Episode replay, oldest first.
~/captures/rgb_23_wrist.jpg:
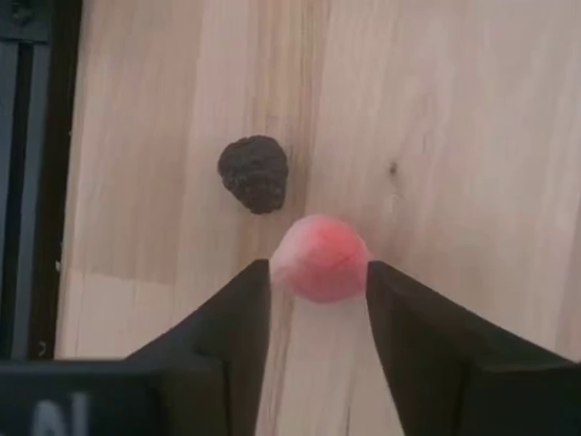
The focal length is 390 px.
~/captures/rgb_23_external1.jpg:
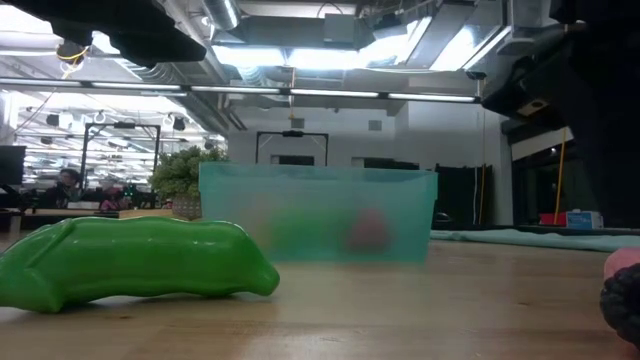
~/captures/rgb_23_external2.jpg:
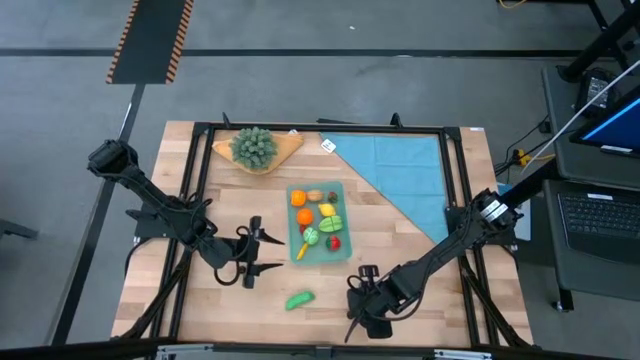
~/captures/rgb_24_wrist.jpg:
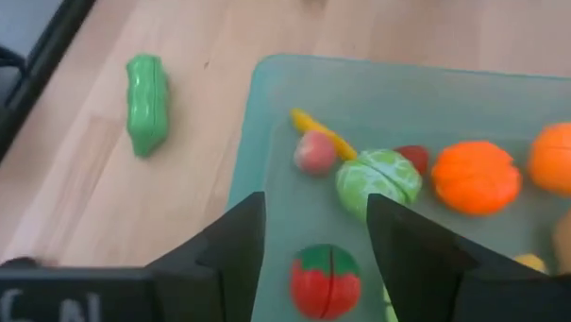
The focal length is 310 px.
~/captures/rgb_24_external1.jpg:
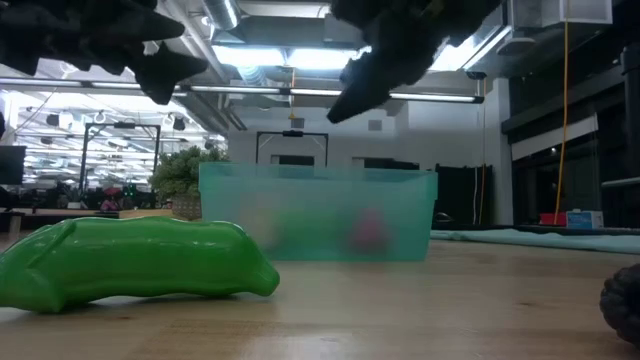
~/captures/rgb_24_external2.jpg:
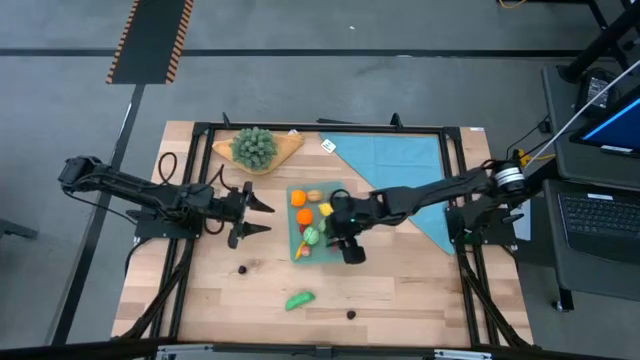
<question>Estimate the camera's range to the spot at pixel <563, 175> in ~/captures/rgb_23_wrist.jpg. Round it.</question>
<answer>Along the camera's viewing axis, the spot at pixel <563, 175> in ~/captures/rgb_23_wrist.jpg is 13 centimeters out.</answer>
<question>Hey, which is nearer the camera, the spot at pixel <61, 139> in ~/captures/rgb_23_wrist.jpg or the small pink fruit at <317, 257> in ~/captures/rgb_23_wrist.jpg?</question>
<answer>Comparing the spot at pixel <61, 139> in ~/captures/rgb_23_wrist.jpg with the small pink fruit at <317, 257> in ~/captures/rgb_23_wrist.jpg, the nearer to the camera is the small pink fruit at <317, 257> in ~/captures/rgb_23_wrist.jpg.</answer>
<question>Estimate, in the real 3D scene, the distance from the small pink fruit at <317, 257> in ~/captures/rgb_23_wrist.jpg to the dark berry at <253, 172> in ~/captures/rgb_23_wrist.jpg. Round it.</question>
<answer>Measured point to point, the small pink fruit at <317, 257> in ~/captures/rgb_23_wrist.jpg and the dark berry at <253, 172> in ~/captures/rgb_23_wrist.jpg are 3 centimeters apart.</answer>
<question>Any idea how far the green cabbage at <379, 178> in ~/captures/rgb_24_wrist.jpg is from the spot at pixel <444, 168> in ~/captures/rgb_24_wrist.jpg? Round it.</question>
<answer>Measured in 3D, the distance from the green cabbage at <379, 178> in ~/captures/rgb_24_wrist.jpg to the spot at pixel <444, 168> in ~/captures/rgb_24_wrist.jpg is 5 centimeters.</answer>
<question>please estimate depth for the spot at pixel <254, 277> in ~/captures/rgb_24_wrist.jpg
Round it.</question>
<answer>Seen from the camera, the spot at pixel <254, 277> in ~/captures/rgb_24_wrist.jpg lies at a depth of 9 centimeters.</answer>
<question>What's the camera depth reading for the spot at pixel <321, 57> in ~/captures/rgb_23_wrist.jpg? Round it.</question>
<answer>In camera coordinates, the spot at pixel <321, 57> in ~/captures/rgb_23_wrist.jpg has a depth of 14 centimeters.</answer>
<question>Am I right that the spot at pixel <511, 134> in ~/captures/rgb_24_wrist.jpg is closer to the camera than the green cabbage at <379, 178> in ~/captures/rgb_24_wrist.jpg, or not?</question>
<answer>no</answer>
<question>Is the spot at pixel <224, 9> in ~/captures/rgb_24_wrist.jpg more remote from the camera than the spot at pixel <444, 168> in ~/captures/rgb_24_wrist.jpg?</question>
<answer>yes</answer>
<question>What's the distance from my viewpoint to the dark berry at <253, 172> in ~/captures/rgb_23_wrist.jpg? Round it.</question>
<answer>The estimated depth of the dark berry at <253, 172> in ~/captures/rgb_23_wrist.jpg from the camera is 12 centimeters.</answer>
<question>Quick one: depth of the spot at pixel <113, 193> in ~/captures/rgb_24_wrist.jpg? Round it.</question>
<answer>Along the camera's viewing axis, the spot at pixel <113, 193> in ~/captures/rgb_24_wrist.jpg is 24 centimeters out.</answer>
